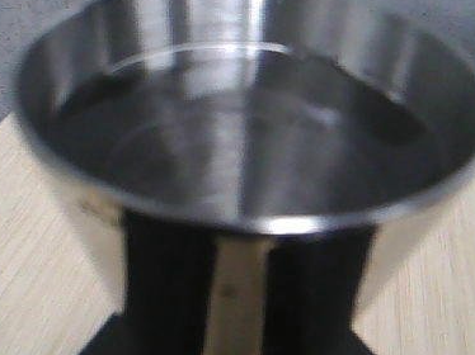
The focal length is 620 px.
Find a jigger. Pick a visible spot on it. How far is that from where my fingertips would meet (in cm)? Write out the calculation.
Where the fingertips would meet: at (223, 305), depth ≈ 11.6 cm
Jigger: at (252, 141), depth ≈ 9.3 cm
Forward = object depth - fingertip depth = 9.3 - 11.6 = -2.3 cm
Right of the fingertips ≈ 0.4 cm
Down from the fingertips ≈ -3.1 cm
Distance = √(forward² + right² + down²) = √((-2.3)² + 0.4² + (-3.1)²) = 3.9 cm
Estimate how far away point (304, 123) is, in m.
0.091
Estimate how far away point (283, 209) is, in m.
0.094
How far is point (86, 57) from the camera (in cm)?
7.8
